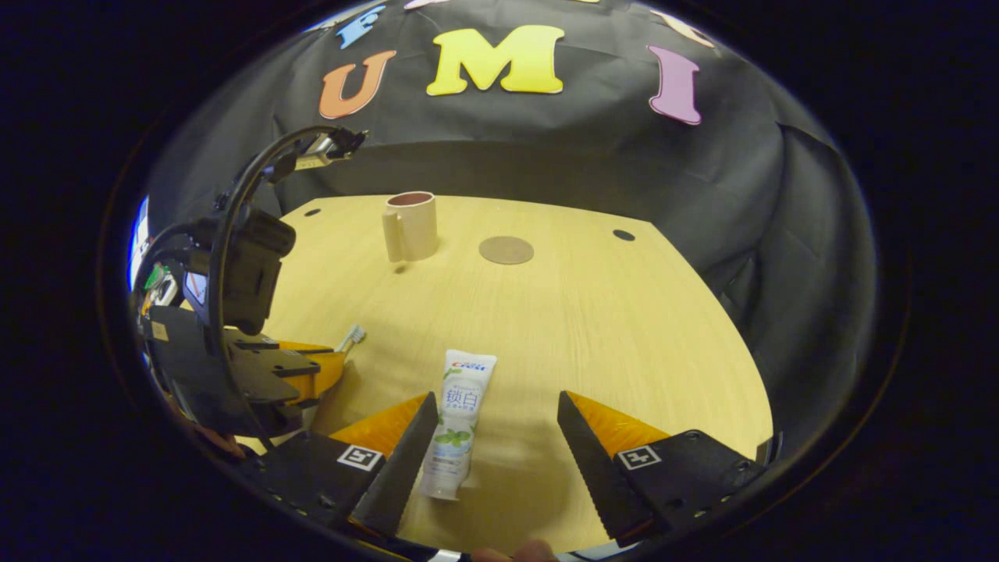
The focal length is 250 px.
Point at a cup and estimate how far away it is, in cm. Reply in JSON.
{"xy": [407, 217], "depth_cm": 31.7}
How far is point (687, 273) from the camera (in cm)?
40.5
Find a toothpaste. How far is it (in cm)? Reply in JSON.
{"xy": [466, 368], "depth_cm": 20.6}
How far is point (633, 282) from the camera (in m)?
0.36
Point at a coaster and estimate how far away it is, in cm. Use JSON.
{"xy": [508, 250], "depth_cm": 40.6}
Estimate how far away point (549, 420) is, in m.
0.18
